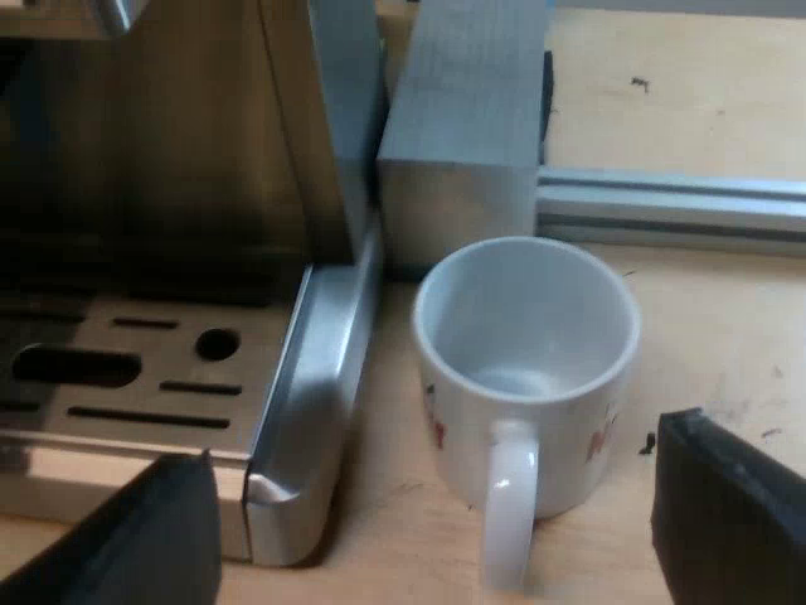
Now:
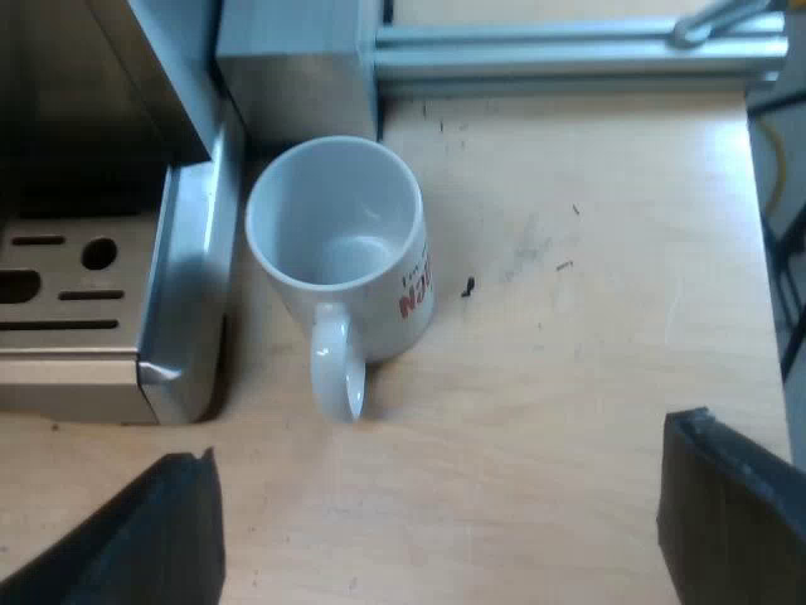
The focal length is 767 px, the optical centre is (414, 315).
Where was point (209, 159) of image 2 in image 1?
[353, 263]
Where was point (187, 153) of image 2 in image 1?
[329, 252]
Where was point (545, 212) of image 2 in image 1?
[738, 370]
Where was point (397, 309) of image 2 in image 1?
[585, 447]
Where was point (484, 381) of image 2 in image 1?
hidden
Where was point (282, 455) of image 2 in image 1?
out of view
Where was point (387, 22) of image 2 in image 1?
[544, 165]
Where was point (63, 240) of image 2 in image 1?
[175, 324]
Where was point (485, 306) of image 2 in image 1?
hidden
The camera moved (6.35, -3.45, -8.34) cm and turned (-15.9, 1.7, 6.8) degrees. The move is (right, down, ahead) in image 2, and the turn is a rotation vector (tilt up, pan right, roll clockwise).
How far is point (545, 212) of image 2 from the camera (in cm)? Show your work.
Same point in image 1: (738, 370)
Lens distortion: small
Without the rotation = (738, 370) rotated by (15.9, -1.7, -6.8) degrees = (711, 117)
Disparity in x = 711 − 545 = 166 px
Pixels from centre = 711 − 414 = 297 px
Depth = (focal length × move right − pixels from centre × move ahead) / disparity = (767 × 6.35 − 297 × (-8.34)) / 166 = (4870.45 − (-2476.98)) / 166 = 7347.43 / 166 = 44.3 cm
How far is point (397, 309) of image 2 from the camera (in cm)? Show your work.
Same point in image 1: (585, 447)
Lens distortion: small
Without the rotation = (585, 447) rotated by (15.9, -1.7, -6.8) degrees = (562, 213)
Disparity in x = 562 − 397 = 165 px
Pixels from centre = 562 − 414 = 148 px
Depth = (focal length × move right − pixels from centre × move ahead) / disparity = (767 × 6.35 − 148 × (-8.34)) / 165 = (4870.45 − (-1234.32)) / 165 = 6104.77 / 165 = 37.0 cm
